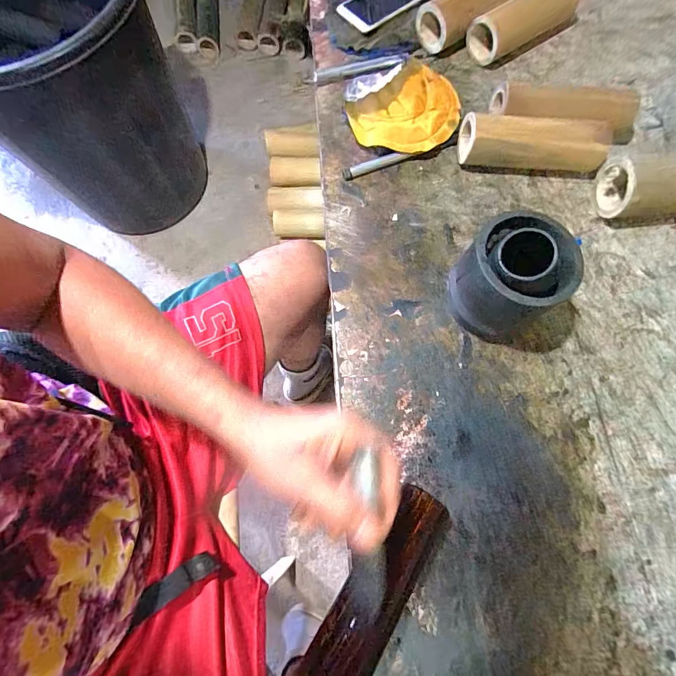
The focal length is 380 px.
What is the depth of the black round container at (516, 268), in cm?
39.1
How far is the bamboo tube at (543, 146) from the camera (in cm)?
49.0
